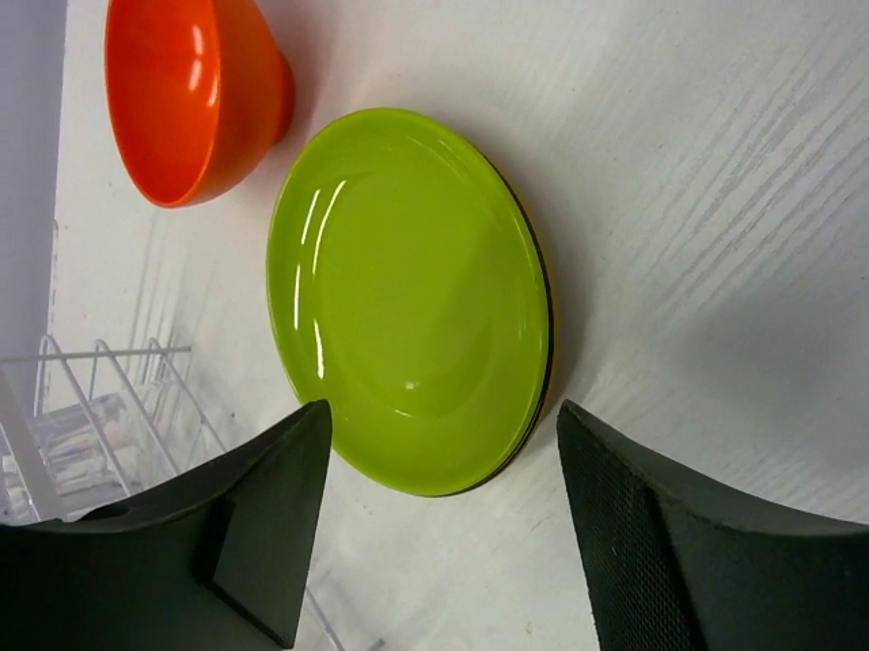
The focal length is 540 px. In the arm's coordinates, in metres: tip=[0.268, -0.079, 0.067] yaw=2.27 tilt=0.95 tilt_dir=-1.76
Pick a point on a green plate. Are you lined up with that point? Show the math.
Green plate: pixel (409, 292)
Spot straight below the gripper: (522, 369)
Gap right in the image ≈ -0.060 m
Gap up in the image ≈ 0.020 m
Image right, in the arm's axes = (cos(yaw), sin(yaw)) = (cos(2.27), sin(2.27)) = (-0.644, 0.765)
Image up, in the arm's axes = (-sin(yaw), cos(yaw)) = (-0.765, -0.644)
Move = gap right * image right + gap up * image up = -0.060 * (-0.644, 0.765) + 0.020 * (-0.765, -0.644) = (0.023, -0.059) m
New position = tip + move = (0.268, -0.079) + (0.023, -0.059) = (0.291, -0.138) m
Length of the move = sqrt(0.023^2 + (-0.059)^2) = 0.063 m
Lined up (within 0.02 m)? 0.063 >= 0.02, so no
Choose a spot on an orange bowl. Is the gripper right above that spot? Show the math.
Orange bowl: pixel (197, 71)
Spot straight below the gripper: (522, 369)
Gap right in the image ≈ -0.183 m
Gap up in the image ≈ 0.123 m
Image right, in the arm's axes = (cos(yaw), sin(yaw)) = (cos(2.27), sin(2.27)) = (-0.644, 0.765)
Image up, in the arm's axes = (-sin(yaw), cos(yaw)) = (-0.765, -0.644)
Move = gap right * image right + gap up * image up = -0.183 * (-0.644, 0.765) + 0.123 * (-0.765, -0.644) = (0.024, -0.219) m
New position = tip + move = (0.268, -0.079) + (0.024, -0.219) = (0.292, -0.298) m
Length of the move = sqrt(0.024^2 + (-0.219)^2) = 0.220 m
Lined up (within 0.02 m)? 0.220 >= 0.02, so no
